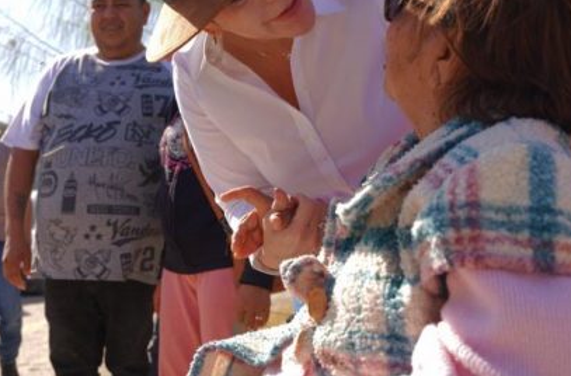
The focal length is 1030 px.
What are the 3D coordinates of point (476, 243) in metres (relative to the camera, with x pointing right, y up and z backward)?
(0.23, -0.07, -1.27)

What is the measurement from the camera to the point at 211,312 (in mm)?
3741

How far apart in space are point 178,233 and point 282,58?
1.44 meters

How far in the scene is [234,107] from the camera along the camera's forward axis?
2488 millimetres

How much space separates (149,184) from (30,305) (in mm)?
10104

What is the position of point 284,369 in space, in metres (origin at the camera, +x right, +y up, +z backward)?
(0.00, -0.29, -1.65)

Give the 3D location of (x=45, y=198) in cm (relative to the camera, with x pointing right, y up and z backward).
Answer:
(-95, -4, -411)

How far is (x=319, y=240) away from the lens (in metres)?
2.13

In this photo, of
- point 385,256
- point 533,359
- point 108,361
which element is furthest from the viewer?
point 108,361

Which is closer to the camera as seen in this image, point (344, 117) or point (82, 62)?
point (344, 117)

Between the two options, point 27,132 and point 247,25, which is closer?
point 247,25

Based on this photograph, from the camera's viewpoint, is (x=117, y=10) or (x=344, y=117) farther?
(x=117, y=10)

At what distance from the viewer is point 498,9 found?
1440 mm

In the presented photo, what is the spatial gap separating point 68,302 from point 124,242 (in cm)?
34

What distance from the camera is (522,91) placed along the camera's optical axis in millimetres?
1458

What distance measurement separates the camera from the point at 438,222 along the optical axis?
130 cm

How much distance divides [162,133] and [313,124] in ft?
5.87

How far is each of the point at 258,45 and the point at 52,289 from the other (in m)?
2.00

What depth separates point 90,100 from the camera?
4.12 meters

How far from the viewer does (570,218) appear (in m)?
1.28

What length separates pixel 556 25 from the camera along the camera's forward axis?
4.77 feet

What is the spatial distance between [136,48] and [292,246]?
2.35 m

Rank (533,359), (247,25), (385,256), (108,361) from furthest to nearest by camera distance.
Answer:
(108,361)
(247,25)
(385,256)
(533,359)
